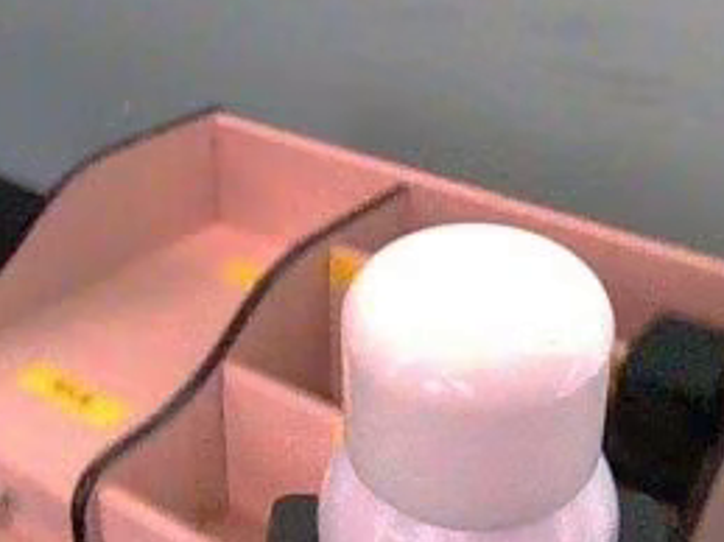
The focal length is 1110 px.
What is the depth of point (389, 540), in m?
0.14
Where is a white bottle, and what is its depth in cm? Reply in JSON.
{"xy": [465, 498], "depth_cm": 13.0}
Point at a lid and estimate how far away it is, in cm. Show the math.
Position in the image: (479, 322)
Edges: (478, 224), (478, 526)
Span in the image = 526 - 224 = 302 px
Physical span ≈ 3.7 cm
Distance from the camera = focal length × physical span / span in the image = 1110 × 3.7 / 302 = 13.6 cm
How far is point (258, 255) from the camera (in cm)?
49.4
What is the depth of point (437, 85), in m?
0.54
